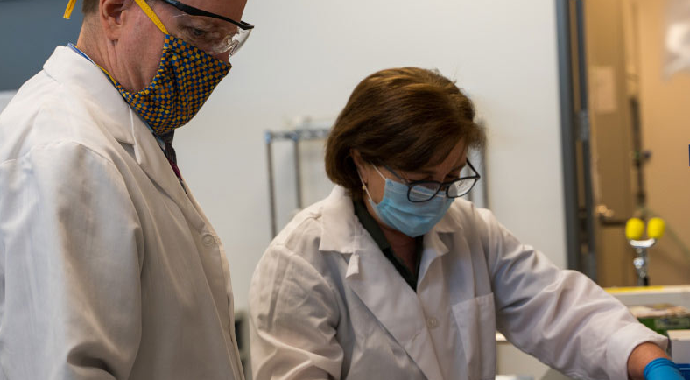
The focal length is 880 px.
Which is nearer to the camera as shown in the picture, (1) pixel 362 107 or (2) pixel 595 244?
(1) pixel 362 107

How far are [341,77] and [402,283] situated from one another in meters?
2.02

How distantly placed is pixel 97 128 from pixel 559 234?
258 cm

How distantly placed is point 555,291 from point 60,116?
993 millimetres

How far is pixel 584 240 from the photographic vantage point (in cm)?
345

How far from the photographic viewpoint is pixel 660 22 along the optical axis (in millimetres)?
687

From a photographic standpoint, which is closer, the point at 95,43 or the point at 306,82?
the point at 95,43

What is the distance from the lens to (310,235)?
1.59 meters

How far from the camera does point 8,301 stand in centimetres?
95

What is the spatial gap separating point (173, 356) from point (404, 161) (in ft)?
1.95

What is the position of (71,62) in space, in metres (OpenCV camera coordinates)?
(-0.36, -0.17, 1.16)

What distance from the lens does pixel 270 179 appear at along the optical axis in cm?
354

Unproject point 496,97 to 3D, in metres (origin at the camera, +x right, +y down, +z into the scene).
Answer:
(0.58, -0.35, 3.37)

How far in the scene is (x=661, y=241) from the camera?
5.04m

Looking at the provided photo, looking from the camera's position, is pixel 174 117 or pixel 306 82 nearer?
pixel 174 117

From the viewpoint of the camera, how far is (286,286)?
1.53 metres

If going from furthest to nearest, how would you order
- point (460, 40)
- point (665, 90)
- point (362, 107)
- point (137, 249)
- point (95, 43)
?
point (665, 90) → point (460, 40) → point (362, 107) → point (95, 43) → point (137, 249)

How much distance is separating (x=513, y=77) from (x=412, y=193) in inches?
76.6

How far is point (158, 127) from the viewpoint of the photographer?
1215 mm

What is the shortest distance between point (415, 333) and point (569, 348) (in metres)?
0.30

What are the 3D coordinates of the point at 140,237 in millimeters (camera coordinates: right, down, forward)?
(-238, 56, 1025)

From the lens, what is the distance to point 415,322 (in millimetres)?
1557

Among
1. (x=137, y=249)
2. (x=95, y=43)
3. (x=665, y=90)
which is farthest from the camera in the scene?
(x=665, y=90)
